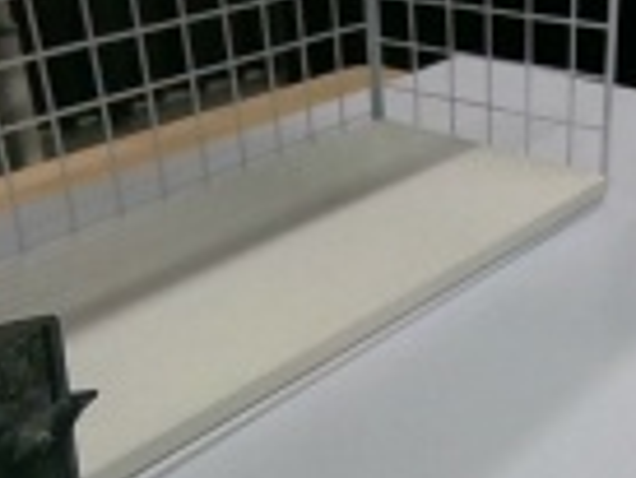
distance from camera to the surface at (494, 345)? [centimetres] Depth: 39.0 cm.
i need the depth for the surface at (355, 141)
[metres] Looks like 0.577 m.
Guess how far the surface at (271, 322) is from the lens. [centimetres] I'd estimate 39.1 cm.
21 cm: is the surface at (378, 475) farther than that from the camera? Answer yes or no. yes
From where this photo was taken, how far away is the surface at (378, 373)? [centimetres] It's 37.9 cm away.
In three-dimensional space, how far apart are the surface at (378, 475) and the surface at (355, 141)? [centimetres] Roughly 28.7 cm in a straight line.
